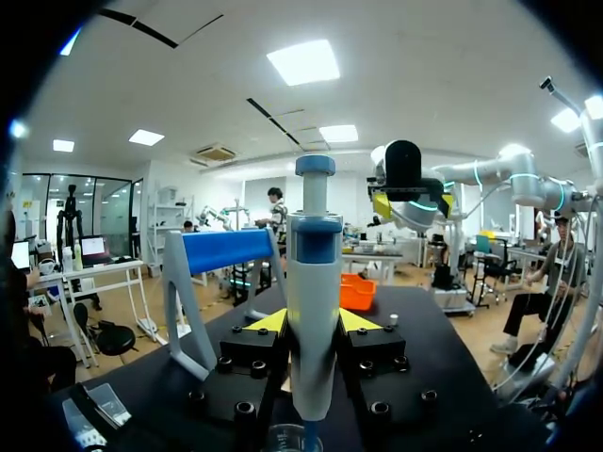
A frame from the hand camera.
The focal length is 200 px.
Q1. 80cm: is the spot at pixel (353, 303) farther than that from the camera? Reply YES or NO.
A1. NO

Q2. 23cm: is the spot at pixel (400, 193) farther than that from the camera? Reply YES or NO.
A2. YES

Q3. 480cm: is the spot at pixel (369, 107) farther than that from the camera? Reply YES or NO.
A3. NO

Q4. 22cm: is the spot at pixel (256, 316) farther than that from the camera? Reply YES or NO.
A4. YES

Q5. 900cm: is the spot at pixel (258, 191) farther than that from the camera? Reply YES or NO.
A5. NO

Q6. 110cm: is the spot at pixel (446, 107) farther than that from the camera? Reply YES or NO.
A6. YES

